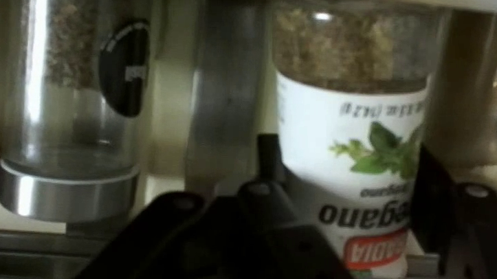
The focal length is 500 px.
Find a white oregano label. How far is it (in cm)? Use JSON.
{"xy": [341, 130], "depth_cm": 12.9}
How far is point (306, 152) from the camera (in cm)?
13.5
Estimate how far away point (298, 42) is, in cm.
12.7
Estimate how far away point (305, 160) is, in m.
0.14
